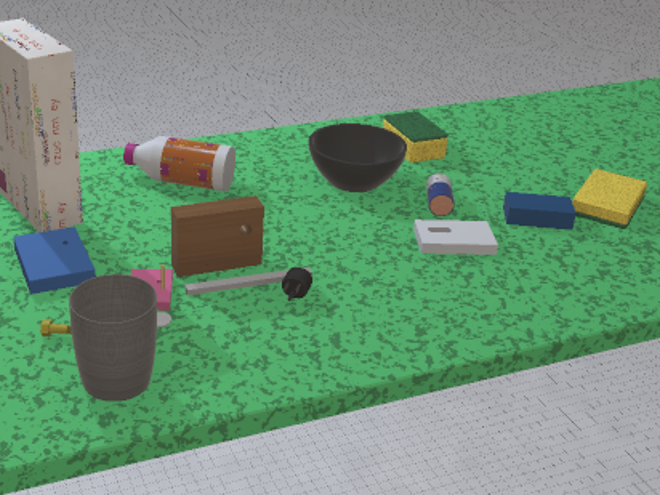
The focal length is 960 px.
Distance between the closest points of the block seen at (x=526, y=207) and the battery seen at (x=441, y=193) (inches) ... 3
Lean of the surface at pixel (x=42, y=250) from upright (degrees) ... 90
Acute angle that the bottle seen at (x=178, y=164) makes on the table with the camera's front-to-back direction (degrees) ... 81
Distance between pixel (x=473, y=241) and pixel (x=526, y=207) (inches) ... 4
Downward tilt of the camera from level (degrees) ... 31
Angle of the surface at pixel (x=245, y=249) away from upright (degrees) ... 0
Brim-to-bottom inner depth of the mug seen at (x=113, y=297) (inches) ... 4
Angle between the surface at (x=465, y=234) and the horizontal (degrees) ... 0
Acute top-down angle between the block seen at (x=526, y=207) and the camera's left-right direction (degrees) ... 3
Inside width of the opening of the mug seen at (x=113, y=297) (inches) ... 3
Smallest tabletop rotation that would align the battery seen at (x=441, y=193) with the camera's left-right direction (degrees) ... 88
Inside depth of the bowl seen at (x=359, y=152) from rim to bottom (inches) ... 2
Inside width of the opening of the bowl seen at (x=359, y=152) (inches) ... 5
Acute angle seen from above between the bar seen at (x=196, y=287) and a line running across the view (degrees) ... 21
